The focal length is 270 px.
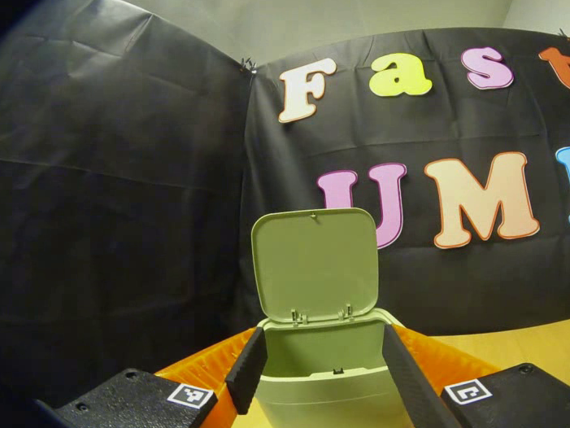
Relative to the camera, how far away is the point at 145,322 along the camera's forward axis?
56.2 cm

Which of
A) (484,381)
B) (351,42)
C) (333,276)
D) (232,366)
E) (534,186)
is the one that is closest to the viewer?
(484,381)

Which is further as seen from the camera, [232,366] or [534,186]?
[534,186]

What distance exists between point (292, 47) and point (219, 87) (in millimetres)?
491

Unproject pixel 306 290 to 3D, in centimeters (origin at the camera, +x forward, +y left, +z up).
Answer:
(38.6, -3.2, -13.5)

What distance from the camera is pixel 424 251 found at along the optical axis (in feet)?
2.200

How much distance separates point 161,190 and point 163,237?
146 millimetres

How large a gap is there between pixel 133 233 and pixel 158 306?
0.762ft

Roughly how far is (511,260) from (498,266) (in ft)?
0.162

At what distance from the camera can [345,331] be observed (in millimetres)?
386

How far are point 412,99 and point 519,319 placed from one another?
902mm

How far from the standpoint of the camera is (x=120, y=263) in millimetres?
536

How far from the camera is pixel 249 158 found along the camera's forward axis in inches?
40.58

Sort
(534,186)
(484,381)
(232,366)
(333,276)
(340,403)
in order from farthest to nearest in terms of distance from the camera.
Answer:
1. (534,186)
2. (333,276)
3. (340,403)
4. (232,366)
5. (484,381)

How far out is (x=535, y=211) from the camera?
0.475 m

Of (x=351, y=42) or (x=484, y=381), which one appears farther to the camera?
(x=351, y=42)

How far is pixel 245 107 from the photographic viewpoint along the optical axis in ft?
3.422

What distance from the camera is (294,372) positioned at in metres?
0.405

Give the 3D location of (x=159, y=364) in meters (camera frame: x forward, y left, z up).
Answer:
(0.558, 0.385, -0.485)

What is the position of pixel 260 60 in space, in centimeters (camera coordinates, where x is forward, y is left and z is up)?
(109.5, 15.8, 88.1)

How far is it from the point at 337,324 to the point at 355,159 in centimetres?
61.3

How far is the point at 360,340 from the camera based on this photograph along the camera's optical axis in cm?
38.4
